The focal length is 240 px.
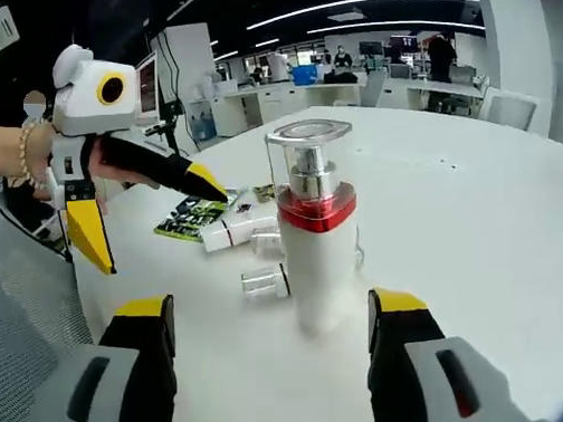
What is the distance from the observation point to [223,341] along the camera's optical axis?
19.1cm

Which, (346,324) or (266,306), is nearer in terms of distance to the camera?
(346,324)

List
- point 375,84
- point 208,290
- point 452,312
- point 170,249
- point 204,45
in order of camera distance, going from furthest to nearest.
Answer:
point 204,45 > point 375,84 > point 170,249 > point 208,290 > point 452,312

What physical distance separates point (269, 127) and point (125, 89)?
75.3cm

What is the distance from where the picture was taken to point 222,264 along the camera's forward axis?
282 mm

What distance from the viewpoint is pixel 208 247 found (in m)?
0.284

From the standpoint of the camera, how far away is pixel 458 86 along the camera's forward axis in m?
1.993

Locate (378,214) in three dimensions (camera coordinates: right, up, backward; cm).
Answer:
(13.6, -0.7, -31.4)

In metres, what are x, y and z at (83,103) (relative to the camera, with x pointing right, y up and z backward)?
(-0.154, 0.081, -0.120)

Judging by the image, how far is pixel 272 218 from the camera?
0.310 m

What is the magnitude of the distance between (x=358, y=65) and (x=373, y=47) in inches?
25.86

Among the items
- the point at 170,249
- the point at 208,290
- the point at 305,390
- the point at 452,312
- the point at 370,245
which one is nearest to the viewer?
the point at 305,390

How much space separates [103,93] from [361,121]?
2.604 ft

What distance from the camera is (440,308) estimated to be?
17.3 cm

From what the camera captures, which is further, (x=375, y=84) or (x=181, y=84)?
(x=181, y=84)

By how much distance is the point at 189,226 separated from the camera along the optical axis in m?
0.363

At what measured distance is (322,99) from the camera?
105.65 inches

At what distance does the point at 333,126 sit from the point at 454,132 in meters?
0.723

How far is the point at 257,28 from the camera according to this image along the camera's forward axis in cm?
456.9

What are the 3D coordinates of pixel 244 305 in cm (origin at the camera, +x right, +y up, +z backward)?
(-3.7, -9.7, -22.6)

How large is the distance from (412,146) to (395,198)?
25.6cm

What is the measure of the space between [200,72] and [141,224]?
4.848m

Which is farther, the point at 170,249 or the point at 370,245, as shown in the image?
the point at 170,249
